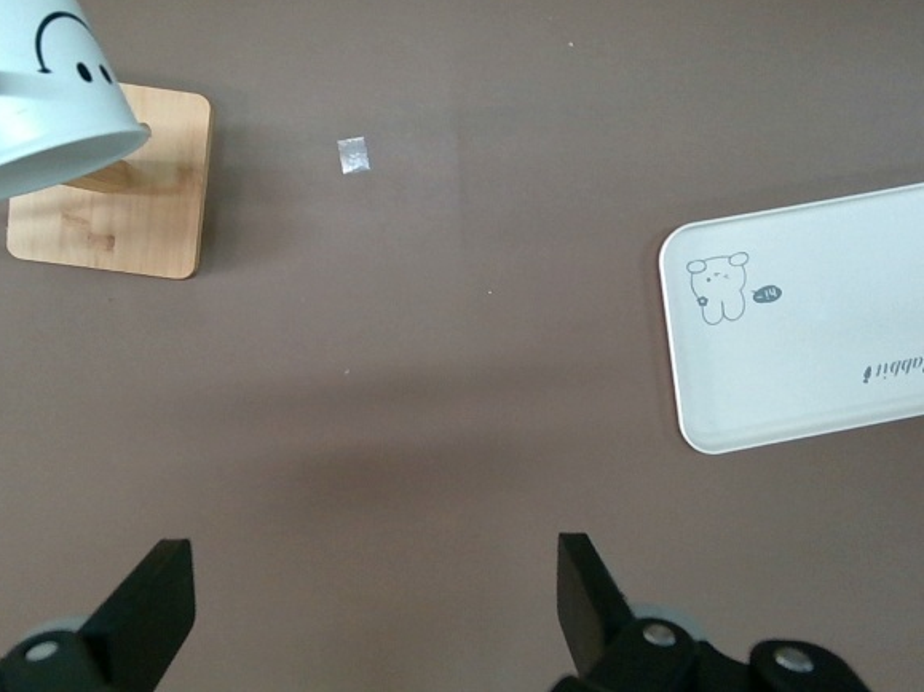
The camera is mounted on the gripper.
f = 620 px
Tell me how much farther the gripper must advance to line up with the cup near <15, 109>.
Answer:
about 3.9 in
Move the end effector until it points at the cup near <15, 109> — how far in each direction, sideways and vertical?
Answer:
6.1 in left, then 5.5 in up
